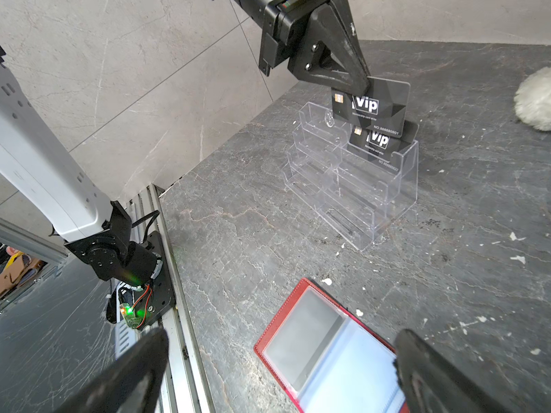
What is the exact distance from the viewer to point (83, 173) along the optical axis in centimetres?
33.0

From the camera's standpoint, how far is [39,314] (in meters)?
0.534

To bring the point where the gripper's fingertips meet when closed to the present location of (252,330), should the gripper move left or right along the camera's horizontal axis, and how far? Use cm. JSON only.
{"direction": "left", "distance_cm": 3.1}

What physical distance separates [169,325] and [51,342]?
290 mm

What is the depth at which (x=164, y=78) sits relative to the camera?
1.939 ft

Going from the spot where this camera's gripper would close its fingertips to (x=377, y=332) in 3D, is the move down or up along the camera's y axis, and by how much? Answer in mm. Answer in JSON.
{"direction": "down", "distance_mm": 77}

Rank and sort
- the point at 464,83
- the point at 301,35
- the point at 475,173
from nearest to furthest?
the point at 301,35, the point at 475,173, the point at 464,83

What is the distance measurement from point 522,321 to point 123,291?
1.804 feet

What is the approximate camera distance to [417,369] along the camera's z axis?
0.251 feet

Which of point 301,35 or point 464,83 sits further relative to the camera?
point 464,83

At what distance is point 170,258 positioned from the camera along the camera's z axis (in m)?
0.460

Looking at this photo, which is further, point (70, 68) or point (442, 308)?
point (70, 68)

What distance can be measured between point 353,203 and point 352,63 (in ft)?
0.615

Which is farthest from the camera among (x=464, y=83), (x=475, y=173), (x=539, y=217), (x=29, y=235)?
(x=29, y=235)

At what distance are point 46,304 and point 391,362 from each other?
0.720 metres

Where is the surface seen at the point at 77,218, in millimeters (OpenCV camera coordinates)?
(-264, 14, 318)

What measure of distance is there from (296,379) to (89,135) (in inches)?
26.18

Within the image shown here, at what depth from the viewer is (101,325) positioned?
0.429 m

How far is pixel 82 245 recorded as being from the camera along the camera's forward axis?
1.109 ft

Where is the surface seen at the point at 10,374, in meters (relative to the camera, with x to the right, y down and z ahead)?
(-0.505, 0.301, 0.456)

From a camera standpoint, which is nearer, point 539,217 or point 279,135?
point 539,217

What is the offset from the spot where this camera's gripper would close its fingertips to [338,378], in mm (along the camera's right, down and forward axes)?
(62, 112, 136)

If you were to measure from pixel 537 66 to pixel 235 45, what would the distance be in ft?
2.037

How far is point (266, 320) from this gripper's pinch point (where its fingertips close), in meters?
0.230

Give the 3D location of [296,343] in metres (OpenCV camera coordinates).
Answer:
(0.025, 0.148, 0.265)

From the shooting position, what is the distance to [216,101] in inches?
26.50

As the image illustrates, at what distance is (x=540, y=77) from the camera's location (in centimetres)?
26.1
